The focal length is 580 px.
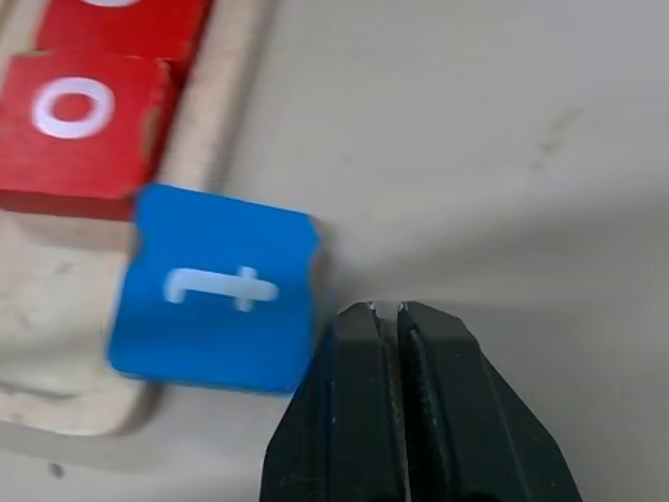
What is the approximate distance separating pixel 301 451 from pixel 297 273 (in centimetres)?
3.8

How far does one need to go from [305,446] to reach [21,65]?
0.306ft

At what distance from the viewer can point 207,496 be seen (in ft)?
0.309

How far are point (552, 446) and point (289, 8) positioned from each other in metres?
0.106

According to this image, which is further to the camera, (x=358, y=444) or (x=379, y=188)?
(x=379, y=188)

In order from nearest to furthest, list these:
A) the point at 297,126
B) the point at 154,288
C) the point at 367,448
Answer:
the point at 367,448
the point at 154,288
the point at 297,126

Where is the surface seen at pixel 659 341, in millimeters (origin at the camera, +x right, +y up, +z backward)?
(59, -16, -103)

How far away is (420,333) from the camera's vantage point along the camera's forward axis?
0.269ft

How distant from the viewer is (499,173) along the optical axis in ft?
0.382

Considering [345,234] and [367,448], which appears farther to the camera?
[345,234]

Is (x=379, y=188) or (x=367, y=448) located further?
(x=379, y=188)

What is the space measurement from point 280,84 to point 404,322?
0.060m

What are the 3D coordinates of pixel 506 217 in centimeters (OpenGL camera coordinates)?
(3.4, 0.6, -11.3)

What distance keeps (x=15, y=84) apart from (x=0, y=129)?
0.033 ft

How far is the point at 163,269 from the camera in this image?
0.095 metres

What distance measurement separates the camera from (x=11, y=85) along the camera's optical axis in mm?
109

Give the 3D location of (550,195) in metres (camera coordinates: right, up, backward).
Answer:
(0.043, 0.011, -0.115)

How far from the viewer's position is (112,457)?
0.096 m

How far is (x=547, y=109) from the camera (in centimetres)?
12.3

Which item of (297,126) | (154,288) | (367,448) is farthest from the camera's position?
(297,126)

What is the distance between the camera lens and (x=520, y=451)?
64 millimetres

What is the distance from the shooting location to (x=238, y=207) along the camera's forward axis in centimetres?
10.1
